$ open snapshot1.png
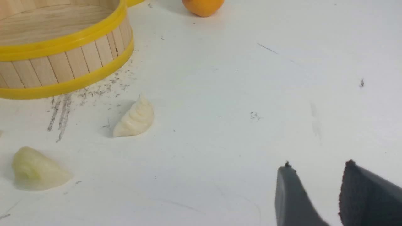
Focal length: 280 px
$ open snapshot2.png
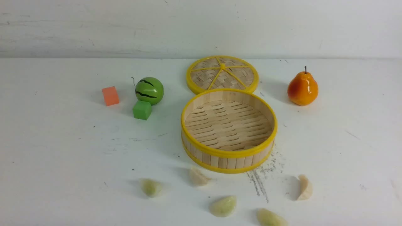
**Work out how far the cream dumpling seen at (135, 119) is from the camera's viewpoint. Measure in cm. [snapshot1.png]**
29.6

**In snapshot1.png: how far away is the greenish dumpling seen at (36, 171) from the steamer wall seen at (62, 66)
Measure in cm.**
13.5

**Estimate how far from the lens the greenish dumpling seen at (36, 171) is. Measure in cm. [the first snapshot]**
24.7

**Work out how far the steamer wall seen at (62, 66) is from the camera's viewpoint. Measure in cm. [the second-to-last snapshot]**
32.9

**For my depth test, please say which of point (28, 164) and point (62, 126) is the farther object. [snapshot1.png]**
point (62, 126)

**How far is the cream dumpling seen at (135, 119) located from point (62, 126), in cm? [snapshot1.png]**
8.3

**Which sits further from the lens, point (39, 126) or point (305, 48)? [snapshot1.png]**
point (305, 48)

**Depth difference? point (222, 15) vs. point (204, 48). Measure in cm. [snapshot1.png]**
8.0

